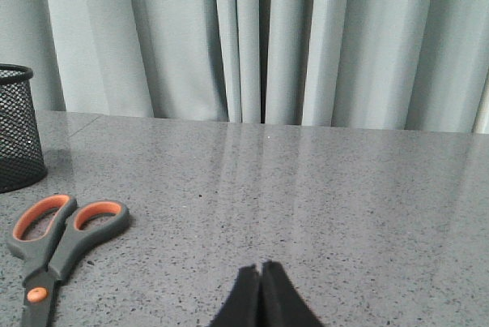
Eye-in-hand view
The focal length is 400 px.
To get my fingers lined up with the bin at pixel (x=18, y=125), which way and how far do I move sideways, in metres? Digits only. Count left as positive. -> +0.210
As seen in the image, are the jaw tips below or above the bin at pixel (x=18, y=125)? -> below
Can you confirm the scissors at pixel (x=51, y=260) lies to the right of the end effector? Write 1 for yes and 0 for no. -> 0
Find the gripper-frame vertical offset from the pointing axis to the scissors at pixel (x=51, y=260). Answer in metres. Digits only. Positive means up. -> -0.061
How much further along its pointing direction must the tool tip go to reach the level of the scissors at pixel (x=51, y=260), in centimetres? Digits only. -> 12.3
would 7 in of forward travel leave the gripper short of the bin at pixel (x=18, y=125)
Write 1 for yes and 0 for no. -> 1
